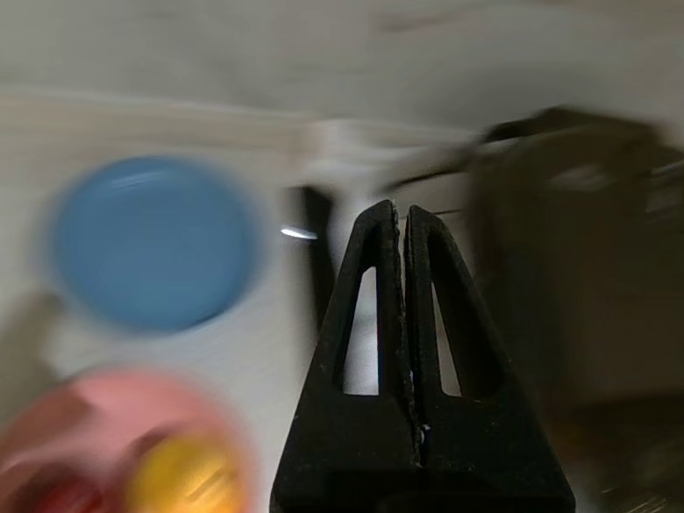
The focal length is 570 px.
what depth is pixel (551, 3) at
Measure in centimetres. About 55.1 centimetres
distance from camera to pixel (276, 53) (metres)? About 0.544 metres
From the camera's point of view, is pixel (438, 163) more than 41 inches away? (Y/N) N
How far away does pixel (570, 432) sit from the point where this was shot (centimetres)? About 36.7 centimetres
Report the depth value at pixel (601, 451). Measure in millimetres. About 360 millimetres
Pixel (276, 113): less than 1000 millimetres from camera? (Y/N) Y
